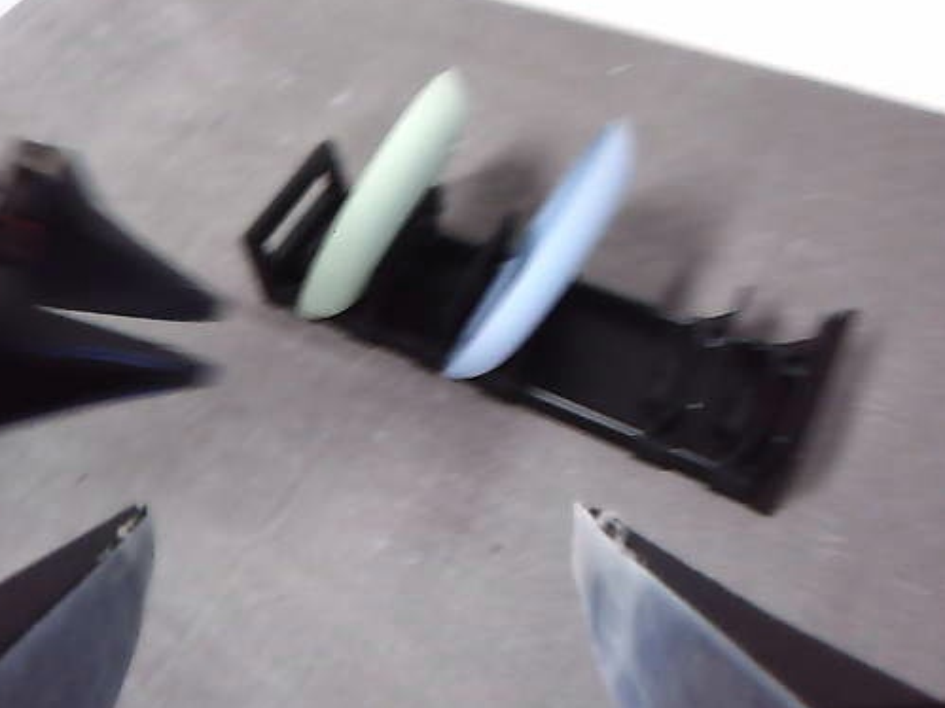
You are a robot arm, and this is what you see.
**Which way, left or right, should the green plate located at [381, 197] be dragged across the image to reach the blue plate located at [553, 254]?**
right

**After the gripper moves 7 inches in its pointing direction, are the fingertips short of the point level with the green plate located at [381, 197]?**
Yes

